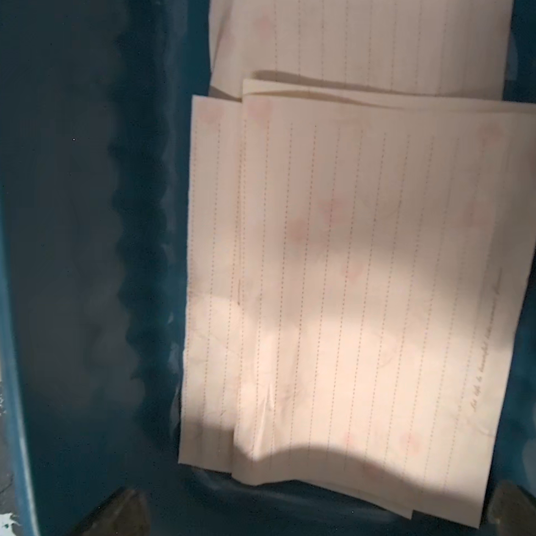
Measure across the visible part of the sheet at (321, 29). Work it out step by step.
Physical span ≈ 9.8 cm
Edges: (209, 29), (509, 29)
Span in pixels = 509 - 209 = 300 px
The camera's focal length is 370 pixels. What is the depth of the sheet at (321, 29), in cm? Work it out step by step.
Distance = focal length · physical span / span in pixels = 370 · 9.8 / 300 = 12.1 cm
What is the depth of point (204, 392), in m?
0.151
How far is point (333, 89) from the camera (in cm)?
12.4
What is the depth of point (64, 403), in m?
0.108
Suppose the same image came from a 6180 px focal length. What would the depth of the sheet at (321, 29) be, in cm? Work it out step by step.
Distance = focal length · physical span / span in pixels = 6180 · 9.8 / 300 = 201.9 cm
